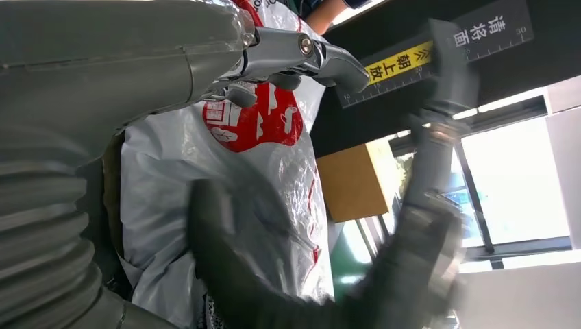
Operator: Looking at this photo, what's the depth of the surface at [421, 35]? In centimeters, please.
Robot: Close to 24.9 cm.
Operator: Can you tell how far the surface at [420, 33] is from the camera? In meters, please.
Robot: 0.249 m or so.
